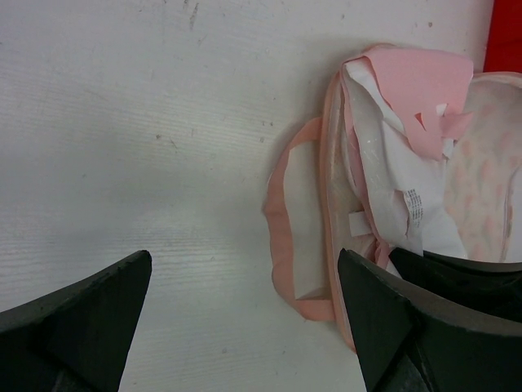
Find the left/right offset of the bag near (457, 189) relative to the tips of the gripper. Report lengths in mm. -> 262 to the right
